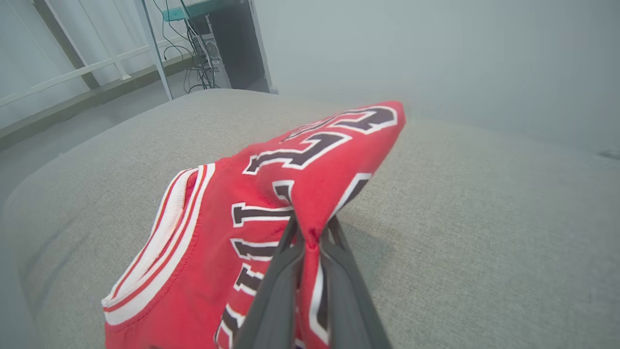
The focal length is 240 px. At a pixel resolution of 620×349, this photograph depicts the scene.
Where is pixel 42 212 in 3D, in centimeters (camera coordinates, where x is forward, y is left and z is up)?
(32.7, 38.3, -2.6)

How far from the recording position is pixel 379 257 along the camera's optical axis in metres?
0.186

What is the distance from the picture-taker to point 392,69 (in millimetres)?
613

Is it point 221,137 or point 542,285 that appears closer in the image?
point 542,285

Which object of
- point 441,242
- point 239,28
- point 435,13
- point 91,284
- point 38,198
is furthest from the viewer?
point 239,28

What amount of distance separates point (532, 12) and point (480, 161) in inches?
15.58

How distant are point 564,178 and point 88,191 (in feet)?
1.911

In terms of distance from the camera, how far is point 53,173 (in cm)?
41.0

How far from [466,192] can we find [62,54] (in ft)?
6.460

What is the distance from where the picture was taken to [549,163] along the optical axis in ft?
0.804

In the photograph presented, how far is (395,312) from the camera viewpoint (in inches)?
6.21

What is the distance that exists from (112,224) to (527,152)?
486 mm

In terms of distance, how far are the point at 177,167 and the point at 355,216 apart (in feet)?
0.862

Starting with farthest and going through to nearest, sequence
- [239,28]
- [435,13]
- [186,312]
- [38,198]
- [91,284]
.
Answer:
[239,28], [435,13], [38,198], [91,284], [186,312]

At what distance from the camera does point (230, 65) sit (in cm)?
133.5

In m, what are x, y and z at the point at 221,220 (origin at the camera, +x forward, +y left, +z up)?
(0.145, 0.053, -0.016)

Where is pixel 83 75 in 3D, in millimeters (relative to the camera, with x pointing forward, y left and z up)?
(1354, 1339, 704)

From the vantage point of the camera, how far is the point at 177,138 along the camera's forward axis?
0.405 metres

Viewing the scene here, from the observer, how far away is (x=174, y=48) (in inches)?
64.24

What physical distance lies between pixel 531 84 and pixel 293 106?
1.596 ft

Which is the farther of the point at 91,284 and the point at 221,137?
the point at 221,137

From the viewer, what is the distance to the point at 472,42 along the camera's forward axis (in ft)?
1.592
